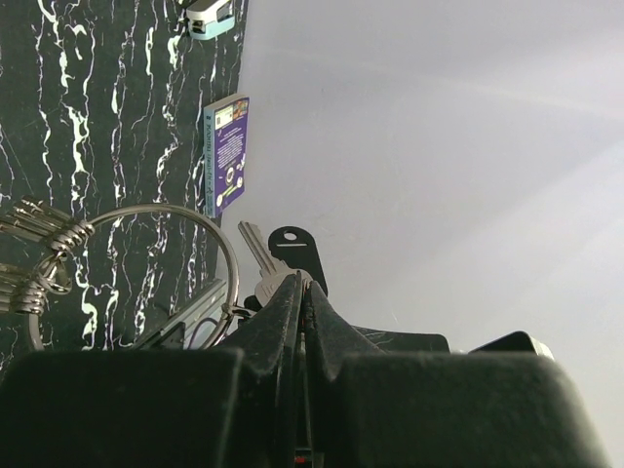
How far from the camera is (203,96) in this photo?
595 mm

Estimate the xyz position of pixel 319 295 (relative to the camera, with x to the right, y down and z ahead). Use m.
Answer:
(0.004, 0.018, 0.119)

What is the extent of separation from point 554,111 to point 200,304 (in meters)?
0.74

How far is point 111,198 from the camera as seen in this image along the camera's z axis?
0.44m

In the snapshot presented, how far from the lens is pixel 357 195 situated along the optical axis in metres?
0.76

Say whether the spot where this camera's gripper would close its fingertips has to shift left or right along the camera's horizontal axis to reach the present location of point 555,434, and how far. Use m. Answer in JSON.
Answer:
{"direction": "right", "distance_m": 0.021}

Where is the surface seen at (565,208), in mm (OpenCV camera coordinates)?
(472, -52, 686)

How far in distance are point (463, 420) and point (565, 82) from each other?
78.5cm

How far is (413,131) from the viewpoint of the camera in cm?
70.7

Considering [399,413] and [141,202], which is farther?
[141,202]

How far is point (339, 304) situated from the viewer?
0.83 m

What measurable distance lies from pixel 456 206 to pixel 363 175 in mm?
187

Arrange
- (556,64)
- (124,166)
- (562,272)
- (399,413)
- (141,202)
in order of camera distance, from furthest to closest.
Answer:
(562,272), (556,64), (141,202), (124,166), (399,413)

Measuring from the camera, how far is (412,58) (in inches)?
26.61

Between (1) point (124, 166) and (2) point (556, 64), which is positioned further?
(2) point (556, 64)

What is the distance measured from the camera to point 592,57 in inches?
24.17

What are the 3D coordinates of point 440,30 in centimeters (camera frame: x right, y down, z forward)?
(23.4, -35.8, 65.7)

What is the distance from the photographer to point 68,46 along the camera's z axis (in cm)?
33.4

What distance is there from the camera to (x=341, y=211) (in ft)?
2.55

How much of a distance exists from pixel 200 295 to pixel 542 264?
670 mm

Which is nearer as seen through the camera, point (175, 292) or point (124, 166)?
point (124, 166)

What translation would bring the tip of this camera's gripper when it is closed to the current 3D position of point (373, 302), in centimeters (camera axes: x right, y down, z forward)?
(14.8, 12.2, 66.7)

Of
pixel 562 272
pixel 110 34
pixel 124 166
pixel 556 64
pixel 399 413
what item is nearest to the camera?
pixel 399 413

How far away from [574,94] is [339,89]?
1.305 ft

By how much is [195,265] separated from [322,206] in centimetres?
27.5

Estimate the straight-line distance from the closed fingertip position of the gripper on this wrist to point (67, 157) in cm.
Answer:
32.2

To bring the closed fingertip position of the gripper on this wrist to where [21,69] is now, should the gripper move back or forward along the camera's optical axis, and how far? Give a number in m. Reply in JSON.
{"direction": "forward", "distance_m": 0.148}
